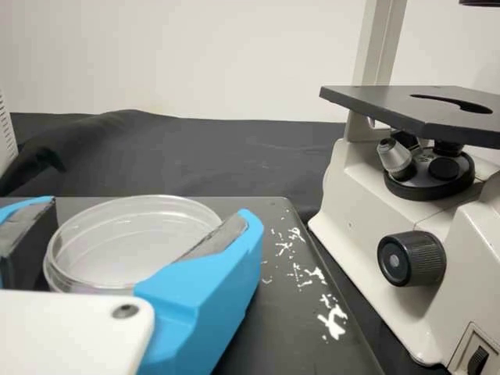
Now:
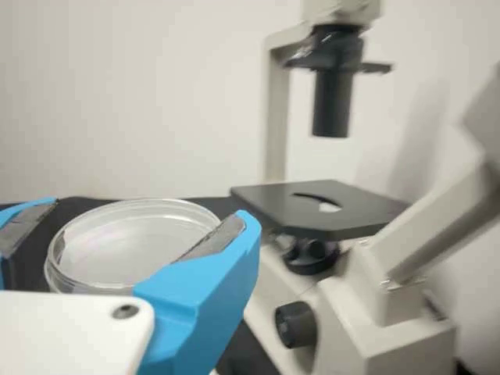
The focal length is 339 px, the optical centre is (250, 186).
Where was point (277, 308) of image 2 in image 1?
[385, 237]
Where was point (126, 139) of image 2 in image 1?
[186, 48]
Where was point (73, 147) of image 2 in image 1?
[130, 55]
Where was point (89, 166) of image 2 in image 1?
[147, 78]
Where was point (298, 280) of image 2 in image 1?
[413, 206]
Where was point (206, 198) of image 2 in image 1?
[268, 121]
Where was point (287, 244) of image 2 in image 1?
[401, 160]
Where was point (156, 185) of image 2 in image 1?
[215, 103]
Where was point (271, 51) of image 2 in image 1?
out of view
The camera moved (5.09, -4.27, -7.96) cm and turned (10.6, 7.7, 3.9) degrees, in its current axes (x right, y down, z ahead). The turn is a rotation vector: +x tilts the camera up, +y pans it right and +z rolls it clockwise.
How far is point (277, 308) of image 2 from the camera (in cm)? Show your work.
Same point in image 1: (385, 237)
Lens distortion: small
Corrected for the turn = (385, 237) rotated by (-10.6, -7.7, -3.9) degrees = (344, 292)
Shift in x = 344 - 277 = 67 px
Pixels from centre = 344 - 250 = 94 px
Depth = (focal length * move right - pixels from centre * move ahead) / shift = (339 * 5.09 - 94 * (-7.96)) / 67 = (1725.51 - (-748.24)) / 67 = 2473.75 / 67 = 36.9 cm
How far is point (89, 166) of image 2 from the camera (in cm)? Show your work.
Same point in image 1: (147, 78)
Lens distortion: small
Corrected for the turn = (147, 78) rotated by (-10.6, -7.7, -3.9) degrees = (95, 149)
Shift in y = 149 - 166 = -17 px
Pixels from centre = 149 - 186 = -37 px
Depth = (focal length * move down - pixels from centre * move ahead) / shift = (339 * (-4.27) - (-37) * (-7.96)) / (-17) = (-1447.53 - 294.52) / (-17) = -1742.05 / (-17) = 102.5 cm
